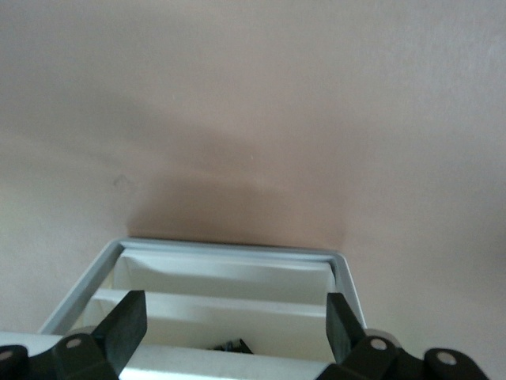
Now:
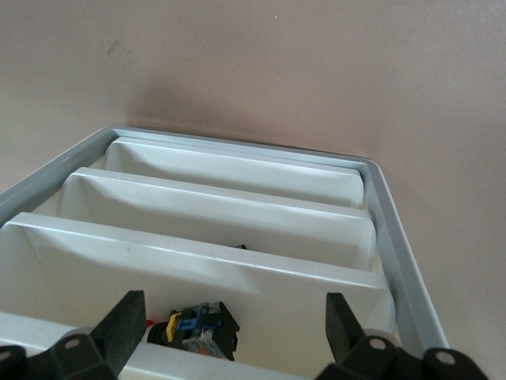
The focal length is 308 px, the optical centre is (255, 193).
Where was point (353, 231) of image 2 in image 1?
hidden
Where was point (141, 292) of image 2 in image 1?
on the gripper
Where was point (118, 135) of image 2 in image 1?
[123, 247]
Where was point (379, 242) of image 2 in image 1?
hidden
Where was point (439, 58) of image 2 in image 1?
[379, 180]
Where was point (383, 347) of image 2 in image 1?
on the gripper
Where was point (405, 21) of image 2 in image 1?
[350, 158]
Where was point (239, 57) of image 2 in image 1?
[224, 184]
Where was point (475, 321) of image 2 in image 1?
hidden
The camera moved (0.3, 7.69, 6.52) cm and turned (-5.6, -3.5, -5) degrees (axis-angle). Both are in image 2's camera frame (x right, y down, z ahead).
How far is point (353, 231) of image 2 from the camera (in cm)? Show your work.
Match in image 1: hidden, so can't triangulate
Estimated depth ≈ 24.2 cm
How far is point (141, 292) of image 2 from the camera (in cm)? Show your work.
Match in image 1: it moves with the camera, so can't triangulate
Estimated depth ≈ 14.9 cm
